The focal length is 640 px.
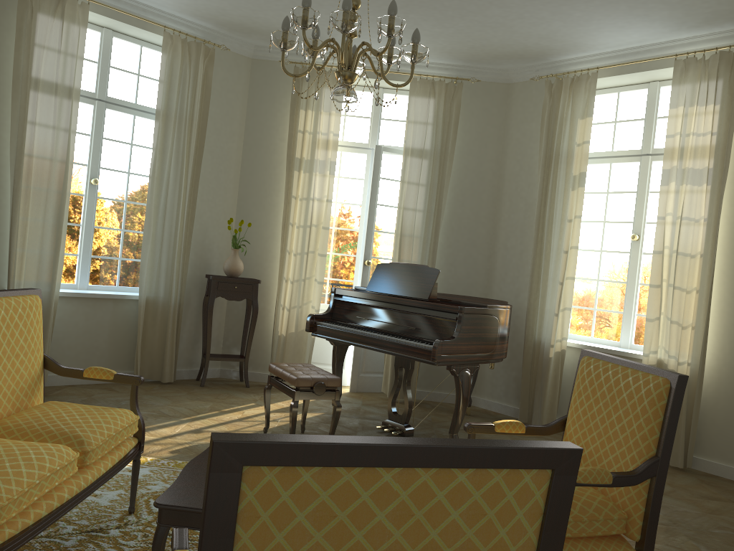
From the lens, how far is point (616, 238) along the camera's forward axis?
6190mm

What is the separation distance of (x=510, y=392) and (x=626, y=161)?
2.57 meters

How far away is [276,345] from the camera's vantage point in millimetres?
6789

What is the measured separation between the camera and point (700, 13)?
495 cm

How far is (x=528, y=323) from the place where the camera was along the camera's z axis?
20.4ft

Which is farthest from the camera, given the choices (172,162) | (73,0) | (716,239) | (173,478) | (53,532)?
(172,162)

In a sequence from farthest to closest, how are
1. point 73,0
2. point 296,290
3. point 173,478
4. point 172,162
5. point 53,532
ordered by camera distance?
point 296,290, point 172,162, point 73,0, point 173,478, point 53,532

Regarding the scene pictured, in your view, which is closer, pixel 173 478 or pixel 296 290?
pixel 173 478

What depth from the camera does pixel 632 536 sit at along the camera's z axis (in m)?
2.47

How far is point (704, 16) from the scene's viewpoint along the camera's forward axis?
196 inches

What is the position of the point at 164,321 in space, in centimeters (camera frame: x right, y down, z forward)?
(-200, 45, 628)

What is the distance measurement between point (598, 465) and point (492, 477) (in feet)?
5.96

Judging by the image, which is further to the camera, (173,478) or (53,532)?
(173,478)

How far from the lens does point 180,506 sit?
2174 millimetres

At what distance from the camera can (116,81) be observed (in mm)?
6254

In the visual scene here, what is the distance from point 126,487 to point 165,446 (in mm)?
818

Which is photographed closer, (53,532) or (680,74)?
(53,532)

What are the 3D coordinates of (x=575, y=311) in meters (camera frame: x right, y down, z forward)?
(2.12, 0.37, 6.45)

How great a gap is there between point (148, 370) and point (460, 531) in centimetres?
569

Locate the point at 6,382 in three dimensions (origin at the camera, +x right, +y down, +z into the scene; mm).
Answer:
(-1614, 477, 2849)

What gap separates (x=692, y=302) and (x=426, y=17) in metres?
3.30

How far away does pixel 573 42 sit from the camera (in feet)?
19.0

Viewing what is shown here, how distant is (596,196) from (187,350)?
4484mm
